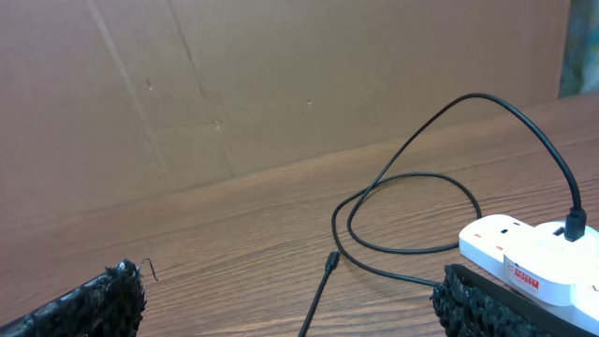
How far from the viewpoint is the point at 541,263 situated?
0.225 meters

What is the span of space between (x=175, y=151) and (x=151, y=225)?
163mm

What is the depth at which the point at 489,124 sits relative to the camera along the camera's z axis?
0.571m

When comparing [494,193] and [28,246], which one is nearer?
[494,193]

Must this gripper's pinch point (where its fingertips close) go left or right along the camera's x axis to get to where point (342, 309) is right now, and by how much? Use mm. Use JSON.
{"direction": "right", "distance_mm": 45}

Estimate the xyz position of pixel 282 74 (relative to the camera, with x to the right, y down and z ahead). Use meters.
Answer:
(-0.028, -0.177, 0.580)

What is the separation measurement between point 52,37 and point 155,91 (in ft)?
0.656

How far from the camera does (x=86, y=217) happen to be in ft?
2.237

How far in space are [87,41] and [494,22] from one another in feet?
2.445

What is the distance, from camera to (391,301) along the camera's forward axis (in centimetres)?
29.0

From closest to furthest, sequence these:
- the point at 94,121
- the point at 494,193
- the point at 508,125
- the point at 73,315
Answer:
the point at 73,315 < the point at 494,193 < the point at 508,125 < the point at 94,121

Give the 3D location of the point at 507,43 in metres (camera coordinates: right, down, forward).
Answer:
(0.389, -0.228, 0.553)

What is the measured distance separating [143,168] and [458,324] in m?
0.688

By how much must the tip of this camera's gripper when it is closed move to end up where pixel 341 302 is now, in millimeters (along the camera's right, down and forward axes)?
(45, 102, 209)

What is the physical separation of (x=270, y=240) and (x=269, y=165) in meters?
0.252

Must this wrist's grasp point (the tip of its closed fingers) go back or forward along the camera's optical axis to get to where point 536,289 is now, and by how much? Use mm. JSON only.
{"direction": "forward", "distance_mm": 130}

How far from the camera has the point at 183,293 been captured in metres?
0.376

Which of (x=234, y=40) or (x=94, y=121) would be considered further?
(x=94, y=121)

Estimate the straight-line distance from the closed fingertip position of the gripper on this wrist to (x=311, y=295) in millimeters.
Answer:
250

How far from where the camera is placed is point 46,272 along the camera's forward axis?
511mm

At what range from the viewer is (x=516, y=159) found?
0.445m

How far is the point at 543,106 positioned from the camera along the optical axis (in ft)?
1.906

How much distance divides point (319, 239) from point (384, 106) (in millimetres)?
328

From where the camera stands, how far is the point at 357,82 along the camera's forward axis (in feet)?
1.918

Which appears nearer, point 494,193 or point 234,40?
point 494,193

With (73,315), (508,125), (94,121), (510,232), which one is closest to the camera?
(73,315)

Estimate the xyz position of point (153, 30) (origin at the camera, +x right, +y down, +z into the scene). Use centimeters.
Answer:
(-26.2, -25.0, 55.2)
